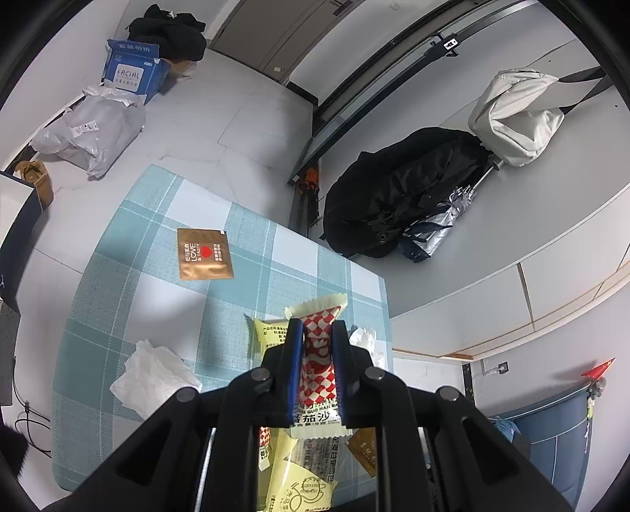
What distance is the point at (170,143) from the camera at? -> 77.0 cm
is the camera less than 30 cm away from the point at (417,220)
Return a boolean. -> false
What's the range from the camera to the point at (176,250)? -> 23.0 cm
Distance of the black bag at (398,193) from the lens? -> 48.7 cm
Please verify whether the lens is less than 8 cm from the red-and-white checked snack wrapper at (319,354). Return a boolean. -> false
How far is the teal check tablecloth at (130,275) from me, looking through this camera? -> 18.5 cm
